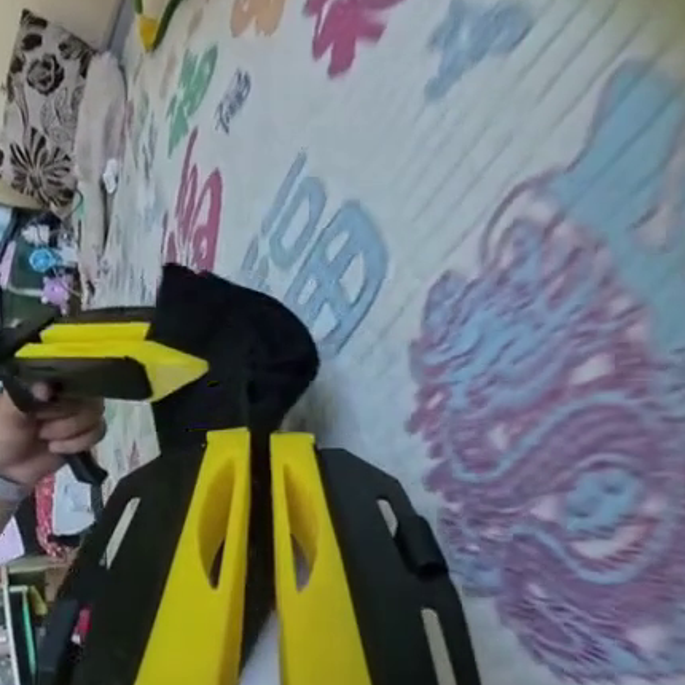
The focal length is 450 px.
Input: Estimate the distance between the camera and the spot at x=647, y=354. [inches]
Output: Around 3.5 inches.
Input: Could you work out the distance between the spot at x=473, y=212 and the spot at x=62, y=145 in inches?
Output: approx 44.1 inches
Input: Between the spot at x=387, y=609 and the spot at x=405, y=188, what's the distance in inches?
Output: I get 5.1 inches.
Input: Which object has the greater depth, the spot at x=405, y=188 or the spot at x=387, y=609?
Output: It would be the spot at x=405, y=188.
